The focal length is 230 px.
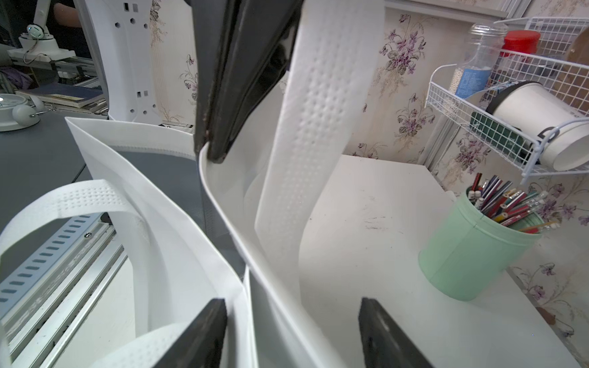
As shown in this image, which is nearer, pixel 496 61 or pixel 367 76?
pixel 367 76

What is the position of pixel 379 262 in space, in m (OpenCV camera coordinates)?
(0.159, 0.137, 0.429)

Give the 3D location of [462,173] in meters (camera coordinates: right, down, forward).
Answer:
(0.481, -0.028, 0.660)

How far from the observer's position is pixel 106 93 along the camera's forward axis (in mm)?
335

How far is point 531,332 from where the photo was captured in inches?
14.53

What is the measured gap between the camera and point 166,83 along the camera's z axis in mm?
666

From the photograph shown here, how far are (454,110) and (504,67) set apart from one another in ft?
0.34

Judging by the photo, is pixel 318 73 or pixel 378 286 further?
pixel 378 286

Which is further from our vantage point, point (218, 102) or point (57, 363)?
point (57, 363)

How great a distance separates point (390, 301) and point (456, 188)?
46.1cm

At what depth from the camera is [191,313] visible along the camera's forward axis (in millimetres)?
117

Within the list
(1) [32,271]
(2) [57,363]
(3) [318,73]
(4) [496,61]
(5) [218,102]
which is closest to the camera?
(3) [318,73]

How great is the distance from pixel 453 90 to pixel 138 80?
582mm

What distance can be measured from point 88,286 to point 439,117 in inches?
35.77

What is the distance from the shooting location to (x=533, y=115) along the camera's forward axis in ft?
1.07

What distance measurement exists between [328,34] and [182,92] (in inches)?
29.35

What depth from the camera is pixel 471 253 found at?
1.137 ft

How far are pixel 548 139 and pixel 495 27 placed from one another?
0.22m

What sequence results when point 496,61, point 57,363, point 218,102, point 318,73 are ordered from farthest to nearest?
point 496,61 → point 57,363 → point 218,102 → point 318,73

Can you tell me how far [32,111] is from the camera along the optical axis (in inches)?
23.56

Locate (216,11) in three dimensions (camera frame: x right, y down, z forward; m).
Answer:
(-0.032, -0.065, 0.090)

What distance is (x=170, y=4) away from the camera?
0.56 metres

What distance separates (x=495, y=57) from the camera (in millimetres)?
424
